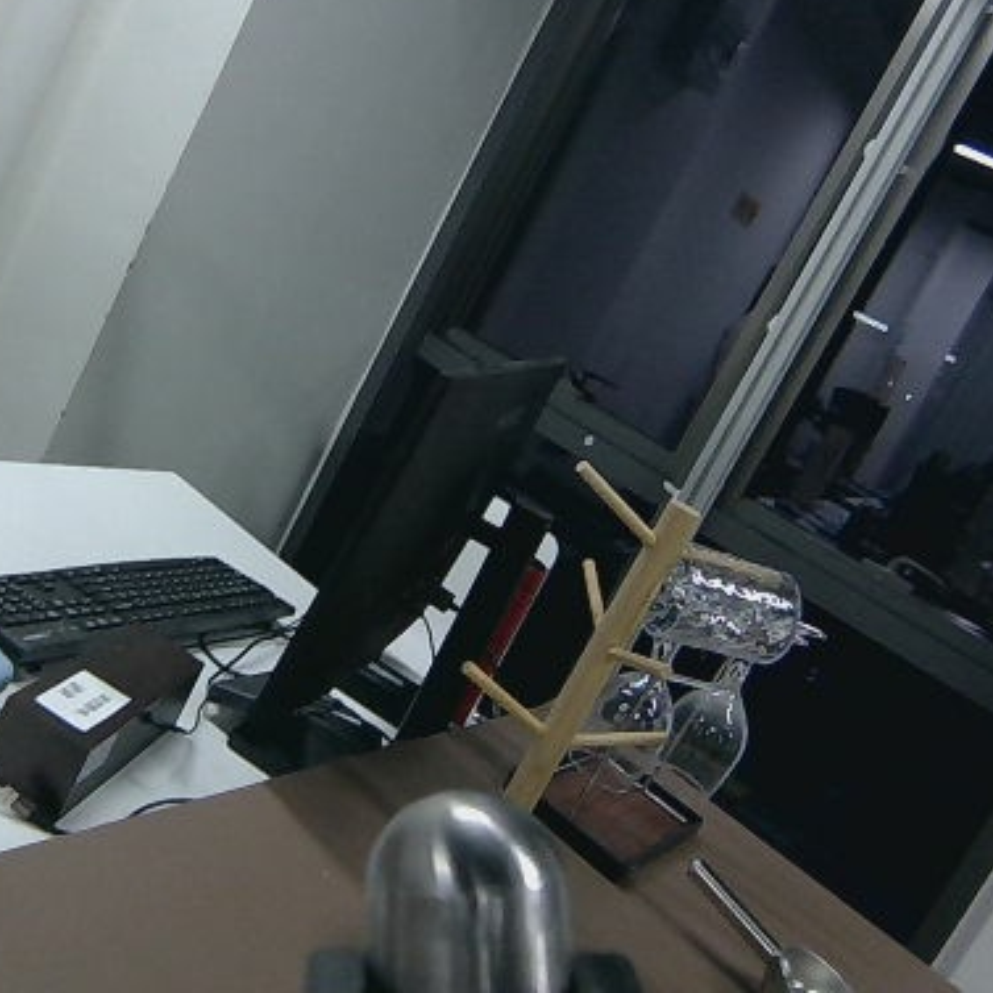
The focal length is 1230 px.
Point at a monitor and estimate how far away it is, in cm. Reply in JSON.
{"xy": [462, 428], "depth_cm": 103.1}
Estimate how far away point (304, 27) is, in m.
2.465
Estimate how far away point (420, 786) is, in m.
1.051
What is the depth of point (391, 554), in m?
1.036
